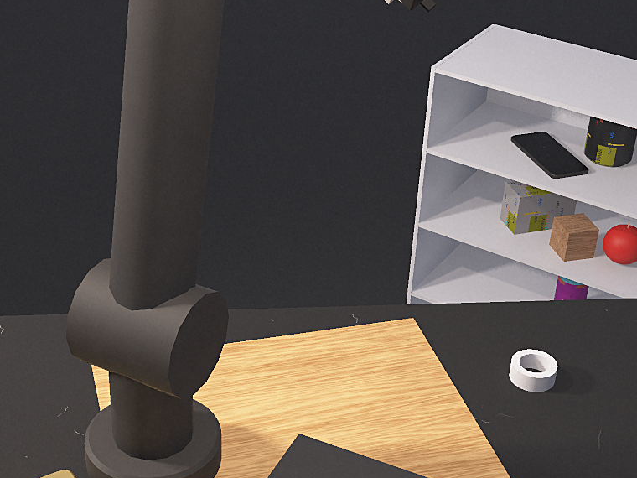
What's the camera depth reading for the spot at x=340, y=449? Give it in centimeters. Return JSON. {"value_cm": 104.5}
Can you tell me which is farther away, the spot at x=159, y=67 or the spot at x=339, y=471? Return JSON. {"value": "spot at x=339, y=471"}
what is distance of the spot at x=309, y=301 to the camera
Give it in centimeters. Return JSON. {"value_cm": 272.4}
What is the distance between the camera and the spot at x=334, y=446? Give it in centimeters. Return JSON. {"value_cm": 104.8}
The spot at x=500, y=413 and the spot at x=339, y=471: distance? Give it in centimeters. Return JSON. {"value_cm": 21.0}
How far from the camera would you say the spot at x=500, y=413 is? Give it in centimeters. Return JSON. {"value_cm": 114.5}
